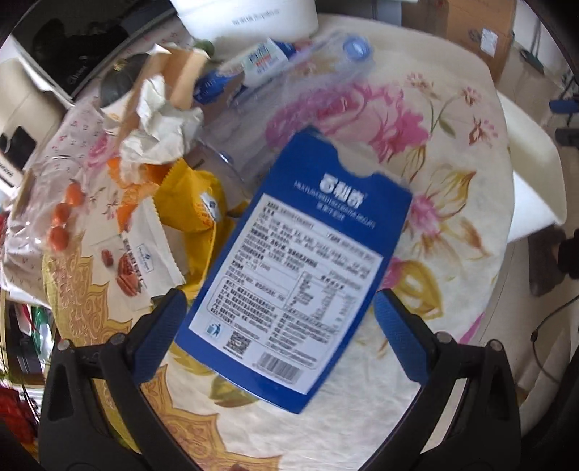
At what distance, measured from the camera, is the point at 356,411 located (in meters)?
0.11

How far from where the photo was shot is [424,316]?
11.9cm

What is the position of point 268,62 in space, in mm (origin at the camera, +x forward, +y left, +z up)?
(190, 12, 177)

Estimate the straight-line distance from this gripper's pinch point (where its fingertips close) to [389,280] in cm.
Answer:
7.5

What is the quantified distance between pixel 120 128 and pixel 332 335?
0.25 metres

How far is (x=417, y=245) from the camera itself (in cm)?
13.7

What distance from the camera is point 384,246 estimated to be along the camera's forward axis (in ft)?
0.39

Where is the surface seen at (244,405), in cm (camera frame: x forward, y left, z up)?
(12.4, 2.6, -13.0)

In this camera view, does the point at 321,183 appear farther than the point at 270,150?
No

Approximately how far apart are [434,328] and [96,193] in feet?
1.43

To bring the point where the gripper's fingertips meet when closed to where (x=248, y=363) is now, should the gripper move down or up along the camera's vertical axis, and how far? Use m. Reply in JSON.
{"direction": "down", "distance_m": 0.041}

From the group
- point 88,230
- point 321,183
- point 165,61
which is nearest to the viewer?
point 321,183

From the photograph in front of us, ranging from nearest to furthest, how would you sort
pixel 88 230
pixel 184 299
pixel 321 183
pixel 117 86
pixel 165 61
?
pixel 184 299 < pixel 321 183 < pixel 165 61 < pixel 117 86 < pixel 88 230

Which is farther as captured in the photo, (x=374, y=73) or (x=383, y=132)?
(x=374, y=73)

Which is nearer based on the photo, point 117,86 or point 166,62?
point 166,62

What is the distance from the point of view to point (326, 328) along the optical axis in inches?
4.36

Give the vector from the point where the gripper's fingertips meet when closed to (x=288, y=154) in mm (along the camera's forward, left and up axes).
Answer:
(3, -6, 81)

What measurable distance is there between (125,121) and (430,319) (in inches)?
12.35

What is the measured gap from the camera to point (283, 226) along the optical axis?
0.406ft

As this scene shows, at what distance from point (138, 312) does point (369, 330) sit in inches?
7.81

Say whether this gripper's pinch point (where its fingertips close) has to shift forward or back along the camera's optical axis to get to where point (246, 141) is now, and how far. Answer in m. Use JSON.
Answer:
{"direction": "forward", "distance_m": 0.074}

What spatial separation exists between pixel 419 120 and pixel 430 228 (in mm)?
112

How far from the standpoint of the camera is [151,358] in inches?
2.49

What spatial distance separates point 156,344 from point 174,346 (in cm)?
10.5

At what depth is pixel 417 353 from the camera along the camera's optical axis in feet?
0.20

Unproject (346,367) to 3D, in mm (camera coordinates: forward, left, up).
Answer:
(121, -44, -92)

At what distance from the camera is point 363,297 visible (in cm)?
11.4
